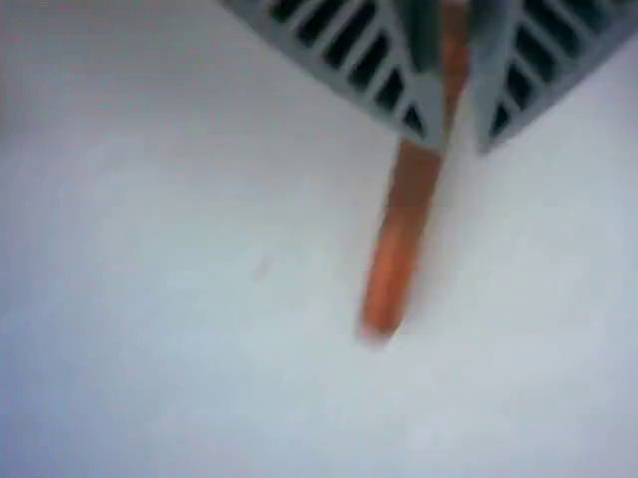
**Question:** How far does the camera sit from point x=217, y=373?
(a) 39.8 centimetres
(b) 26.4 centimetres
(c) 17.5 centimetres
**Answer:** (c)

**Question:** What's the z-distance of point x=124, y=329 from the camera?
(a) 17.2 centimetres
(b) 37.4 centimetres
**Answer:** (a)

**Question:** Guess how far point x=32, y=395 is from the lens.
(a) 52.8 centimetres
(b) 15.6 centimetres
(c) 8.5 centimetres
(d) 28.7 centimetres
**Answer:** (b)

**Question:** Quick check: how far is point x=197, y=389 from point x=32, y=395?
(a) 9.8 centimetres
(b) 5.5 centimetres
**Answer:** (b)

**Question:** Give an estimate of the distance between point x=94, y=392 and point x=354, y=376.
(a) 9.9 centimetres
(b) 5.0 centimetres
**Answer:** (a)

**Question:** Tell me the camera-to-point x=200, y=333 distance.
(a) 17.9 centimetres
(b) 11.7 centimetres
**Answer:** (a)

